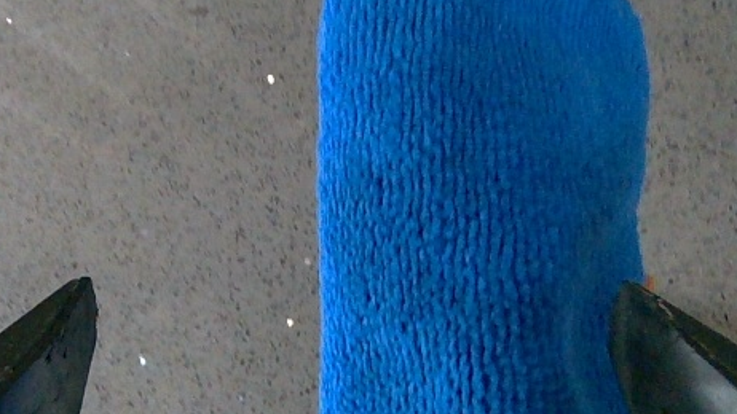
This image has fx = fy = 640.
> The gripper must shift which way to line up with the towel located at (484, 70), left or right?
Right
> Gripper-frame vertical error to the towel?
Up by 2.7 cm
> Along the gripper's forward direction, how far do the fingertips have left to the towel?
3.3 cm
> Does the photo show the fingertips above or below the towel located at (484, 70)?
Below
